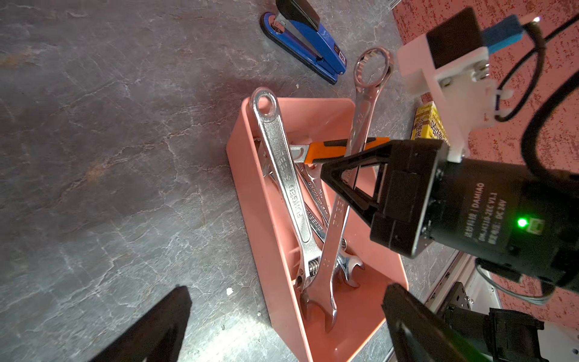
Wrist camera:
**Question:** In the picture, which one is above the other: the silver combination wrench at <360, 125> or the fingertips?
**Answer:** The silver combination wrench at <360, 125>.

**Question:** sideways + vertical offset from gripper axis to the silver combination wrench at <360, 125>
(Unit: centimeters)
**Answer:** Right by 6.6 cm and up by 4.6 cm.

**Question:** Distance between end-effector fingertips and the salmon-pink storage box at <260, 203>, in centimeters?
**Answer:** 9.2 cm.

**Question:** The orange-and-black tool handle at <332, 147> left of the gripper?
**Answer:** No.

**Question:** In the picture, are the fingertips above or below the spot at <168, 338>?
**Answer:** Above.

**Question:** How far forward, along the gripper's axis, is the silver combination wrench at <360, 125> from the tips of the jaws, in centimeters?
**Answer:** 12.3 cm.

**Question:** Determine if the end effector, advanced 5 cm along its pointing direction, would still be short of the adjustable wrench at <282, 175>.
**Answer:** Yes.

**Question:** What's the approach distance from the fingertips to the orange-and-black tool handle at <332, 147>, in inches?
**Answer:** 6.4 in.

